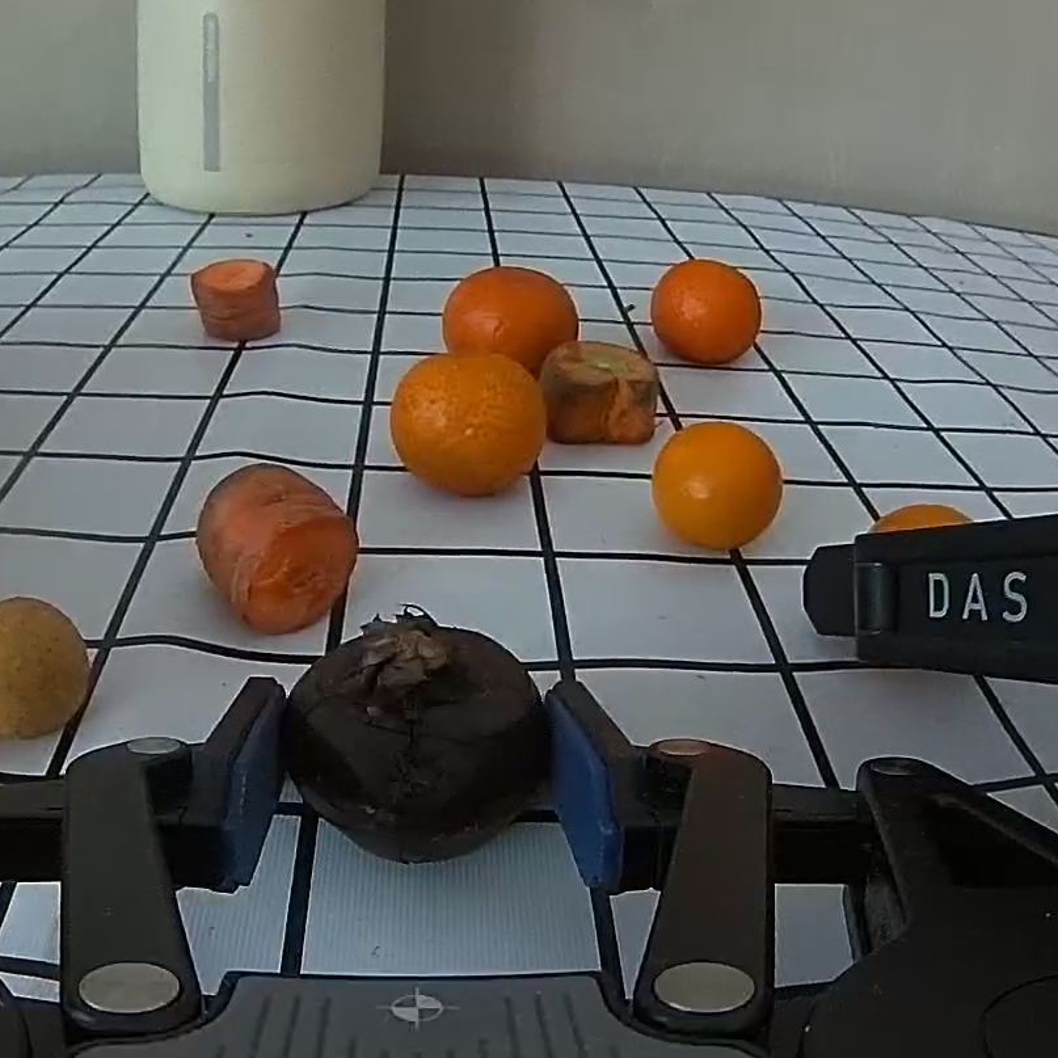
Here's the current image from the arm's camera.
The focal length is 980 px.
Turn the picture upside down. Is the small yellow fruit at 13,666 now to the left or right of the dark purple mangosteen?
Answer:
Right
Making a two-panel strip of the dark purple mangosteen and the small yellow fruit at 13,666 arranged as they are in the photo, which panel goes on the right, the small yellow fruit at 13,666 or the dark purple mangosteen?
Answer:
The dark purple mangosteen
